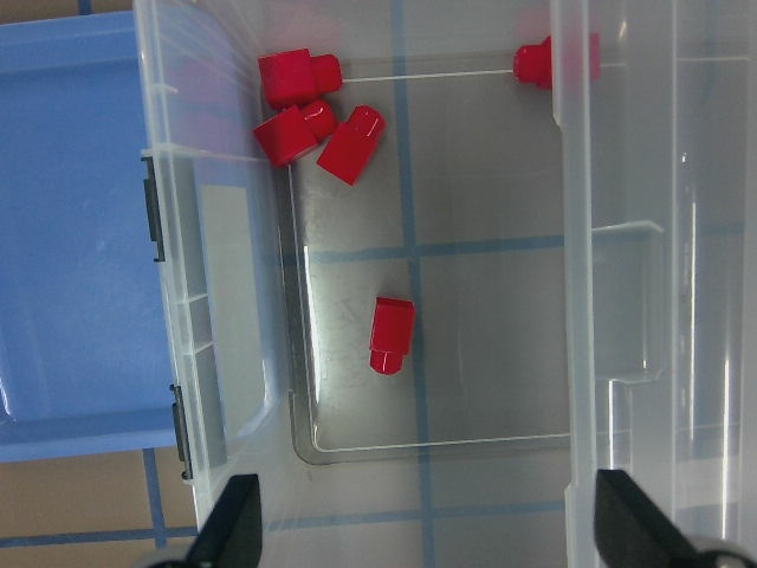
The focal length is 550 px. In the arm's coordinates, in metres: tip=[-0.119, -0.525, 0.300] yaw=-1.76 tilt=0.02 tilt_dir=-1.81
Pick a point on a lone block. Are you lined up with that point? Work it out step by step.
Lone block: pixel (390, 336)
Where the gripper would land: (392, 323)
Error right in the image ~ -0.001 m
Error up in the image ~ -0.009 m
Image right, in the arm's axes = (cos(yaw), sin(yaw)) = (cos(-1.76), sin(-1.76)) = (-0.188, -0.982)
Image up, in the arm's axes = (-sin(yaw), cos(yaw)) = (0.982, -0.188)
Move = error right * image right + error up * image up = -0.001 * (-0.188, -0.982) + (-0.009) * (0.982, -0.188) = (-0.009, 0.003) m
Target = tip + move = (-0.119, -0.525) + (-0.009, 0.003) = (-0.128, -0.522) m
Distance to move = sqrt((-0.009)**2 + 0.003**2) = 0.009 m
Lined up (within 0.02 m)? 0.009 < 0.02, so yes
